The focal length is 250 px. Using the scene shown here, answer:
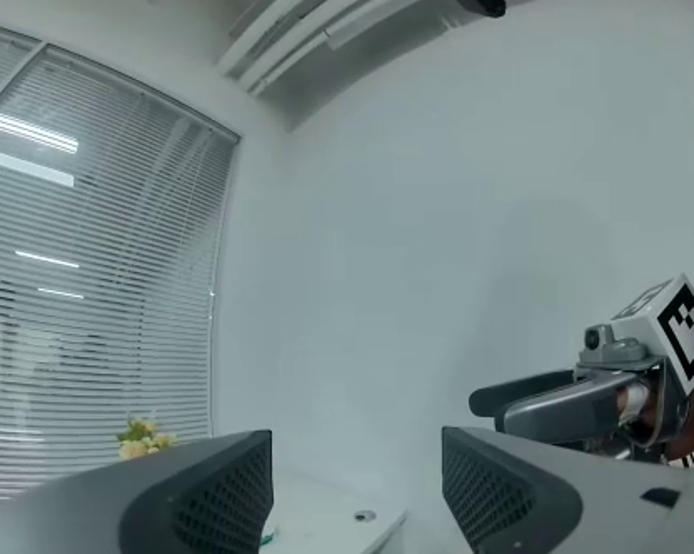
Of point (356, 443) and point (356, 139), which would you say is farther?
point (356, 139)

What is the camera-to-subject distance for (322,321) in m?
0.968

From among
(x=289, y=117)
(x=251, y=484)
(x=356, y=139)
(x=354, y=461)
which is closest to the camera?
(x=251, y=484)

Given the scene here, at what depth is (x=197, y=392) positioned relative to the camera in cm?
81.8

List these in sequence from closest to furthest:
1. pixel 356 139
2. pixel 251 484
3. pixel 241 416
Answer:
pixel 251 484 < pixel 241 416 < pixel 356 139

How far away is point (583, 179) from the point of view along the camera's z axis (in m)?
0.509

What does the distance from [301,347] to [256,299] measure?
0.309m

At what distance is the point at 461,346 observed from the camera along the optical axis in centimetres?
62.6

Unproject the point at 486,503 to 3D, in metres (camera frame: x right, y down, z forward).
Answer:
(0.040, 0.065, 0.049)

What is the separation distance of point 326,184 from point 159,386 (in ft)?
3.503

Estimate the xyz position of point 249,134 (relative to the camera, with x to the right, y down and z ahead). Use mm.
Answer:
(-551, -805, 1308)

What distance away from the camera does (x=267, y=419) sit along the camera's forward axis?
97.0cm

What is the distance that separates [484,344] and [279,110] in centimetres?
180.3

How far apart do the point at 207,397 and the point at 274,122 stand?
5.154 ft

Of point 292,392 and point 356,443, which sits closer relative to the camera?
point 356,443

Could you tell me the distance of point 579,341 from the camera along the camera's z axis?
44.0cm

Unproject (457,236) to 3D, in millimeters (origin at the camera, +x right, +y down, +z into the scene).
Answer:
(330, -129, 712)

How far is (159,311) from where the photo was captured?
0.805 m

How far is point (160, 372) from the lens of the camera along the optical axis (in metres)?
0.746

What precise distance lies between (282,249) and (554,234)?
1118mm

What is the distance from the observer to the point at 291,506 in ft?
2.024

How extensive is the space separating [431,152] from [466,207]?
277 mm

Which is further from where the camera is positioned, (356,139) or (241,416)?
(356,139)
